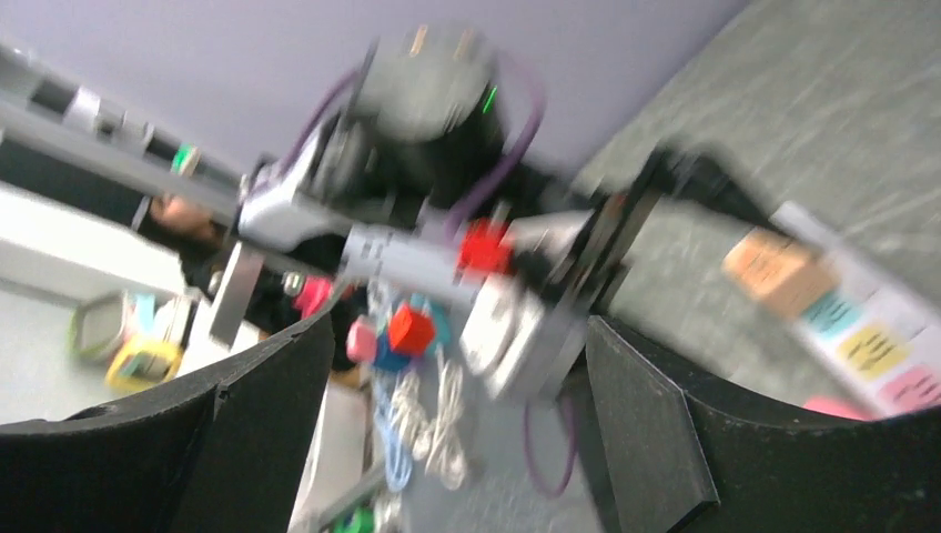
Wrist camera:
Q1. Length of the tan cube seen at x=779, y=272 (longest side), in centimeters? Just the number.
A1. 7.7

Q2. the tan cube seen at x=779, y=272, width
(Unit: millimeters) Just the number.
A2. 54

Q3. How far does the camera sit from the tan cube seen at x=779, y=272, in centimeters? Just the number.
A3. 39.1

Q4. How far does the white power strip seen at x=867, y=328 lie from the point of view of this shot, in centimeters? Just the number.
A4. 38.0

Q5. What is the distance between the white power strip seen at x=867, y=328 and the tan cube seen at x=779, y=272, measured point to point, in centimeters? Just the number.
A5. 7.9

